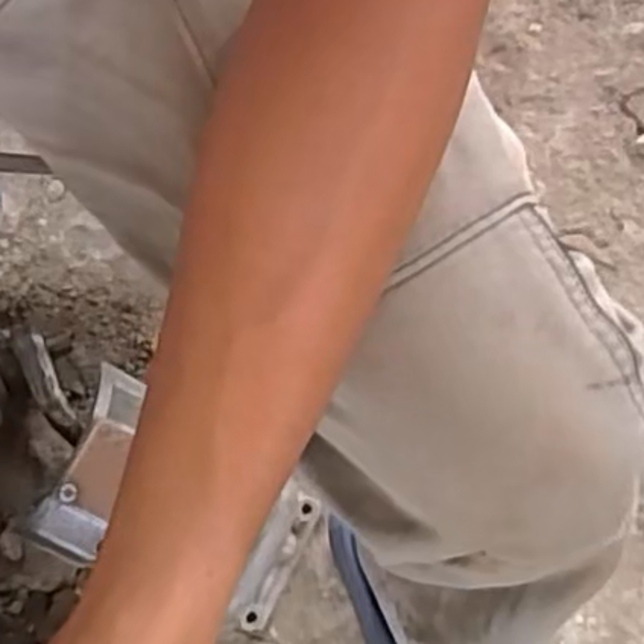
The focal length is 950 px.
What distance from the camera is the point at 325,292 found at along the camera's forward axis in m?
0.269

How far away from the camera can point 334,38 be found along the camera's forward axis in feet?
0.853

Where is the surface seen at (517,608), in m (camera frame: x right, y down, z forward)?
(0.085, 0.126, 0.423)

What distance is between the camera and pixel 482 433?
0.989 ft

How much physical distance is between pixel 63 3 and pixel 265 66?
16.0 cm

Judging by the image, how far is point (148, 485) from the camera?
26.5cm

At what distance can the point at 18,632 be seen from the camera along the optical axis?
705 millimetres

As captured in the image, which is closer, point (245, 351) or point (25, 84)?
point (245, 351)

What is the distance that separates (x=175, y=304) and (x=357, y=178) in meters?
0.066

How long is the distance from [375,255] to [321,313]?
0.024 metres

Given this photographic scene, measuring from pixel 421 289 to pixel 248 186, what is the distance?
73 millimetres

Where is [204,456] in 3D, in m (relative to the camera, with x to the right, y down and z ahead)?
(-0.033, 0.037, 0.259)

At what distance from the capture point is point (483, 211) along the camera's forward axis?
12.28 inches

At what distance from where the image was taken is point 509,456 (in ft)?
0.988

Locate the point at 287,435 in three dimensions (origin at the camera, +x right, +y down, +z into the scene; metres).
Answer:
(-0.010, 0.032, 0.267)

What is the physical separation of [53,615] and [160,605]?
0.503 m

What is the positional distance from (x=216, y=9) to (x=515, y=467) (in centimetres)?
18.5

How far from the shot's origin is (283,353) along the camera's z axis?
26.5cm

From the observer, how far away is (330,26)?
0.261 m
